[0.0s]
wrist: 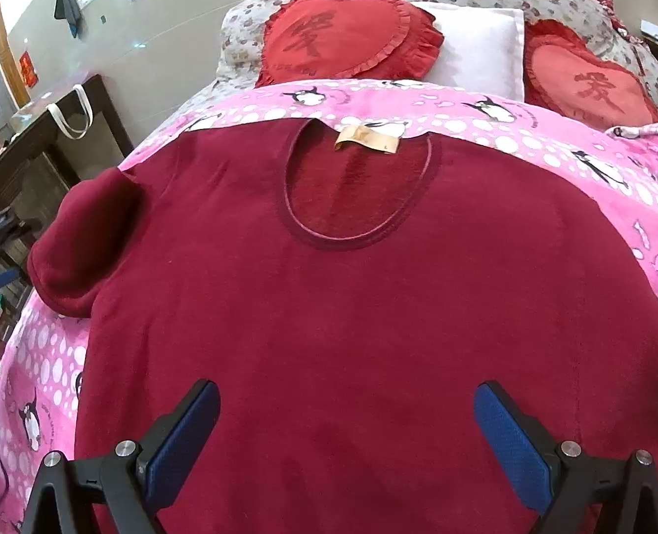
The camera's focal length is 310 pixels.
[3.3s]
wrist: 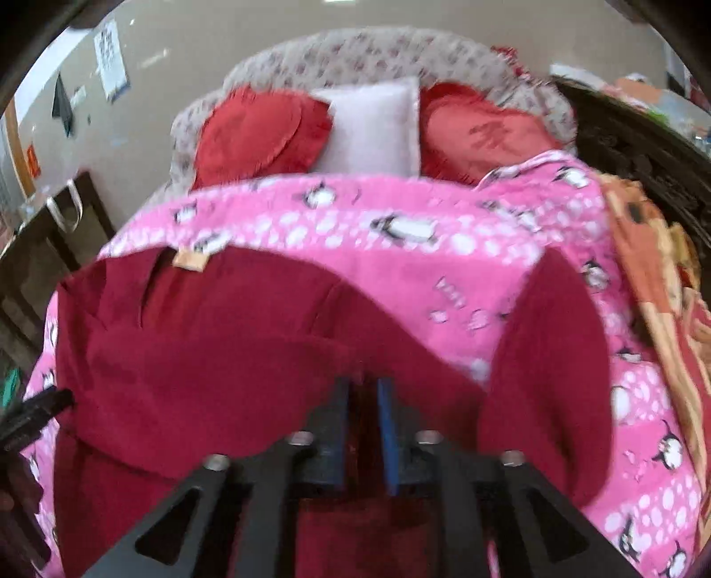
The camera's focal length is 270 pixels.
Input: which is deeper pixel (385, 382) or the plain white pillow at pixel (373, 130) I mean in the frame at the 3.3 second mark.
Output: The plain white pillow at pixel (373, 130)
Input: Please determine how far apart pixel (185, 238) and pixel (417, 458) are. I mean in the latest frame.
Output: 31.9 cm
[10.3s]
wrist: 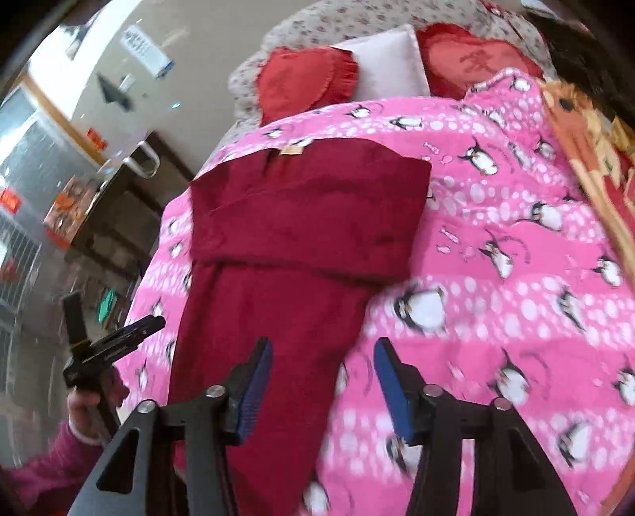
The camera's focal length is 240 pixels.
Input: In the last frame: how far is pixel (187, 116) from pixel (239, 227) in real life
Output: 152.8 cm
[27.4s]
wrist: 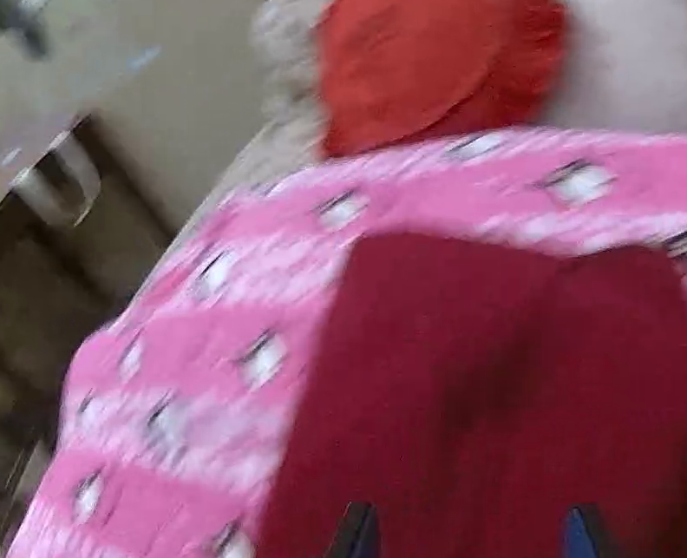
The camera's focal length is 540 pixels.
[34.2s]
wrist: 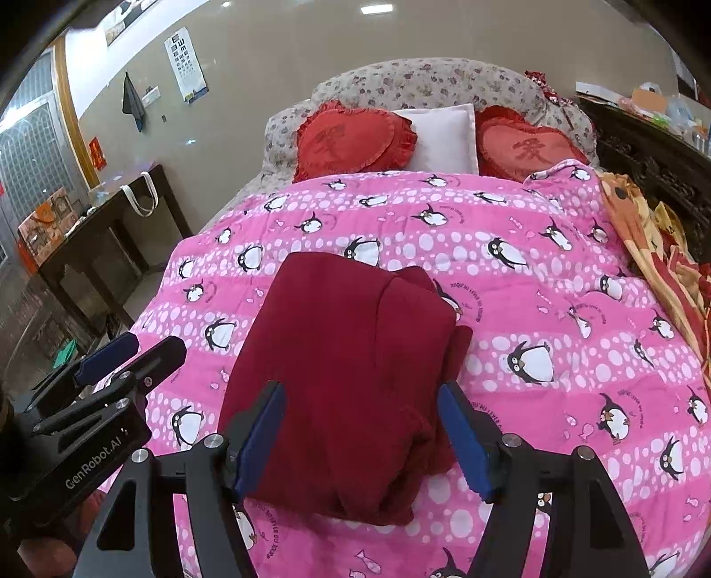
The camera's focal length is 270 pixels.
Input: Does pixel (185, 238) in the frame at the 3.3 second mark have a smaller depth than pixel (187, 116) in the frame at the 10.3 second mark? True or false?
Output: True
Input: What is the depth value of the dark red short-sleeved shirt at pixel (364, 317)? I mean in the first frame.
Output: 14.3 cm
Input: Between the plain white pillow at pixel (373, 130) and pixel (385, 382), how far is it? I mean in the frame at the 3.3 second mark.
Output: 60.3 cm
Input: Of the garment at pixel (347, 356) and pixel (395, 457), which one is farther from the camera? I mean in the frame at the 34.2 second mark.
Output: The garment at pixel (347, 356)
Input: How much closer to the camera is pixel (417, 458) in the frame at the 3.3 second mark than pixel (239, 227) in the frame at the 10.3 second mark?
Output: 28.7 cm
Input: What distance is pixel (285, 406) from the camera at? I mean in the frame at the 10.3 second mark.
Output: 22.6 cm
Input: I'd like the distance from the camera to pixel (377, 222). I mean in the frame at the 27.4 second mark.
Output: 40.5 cm
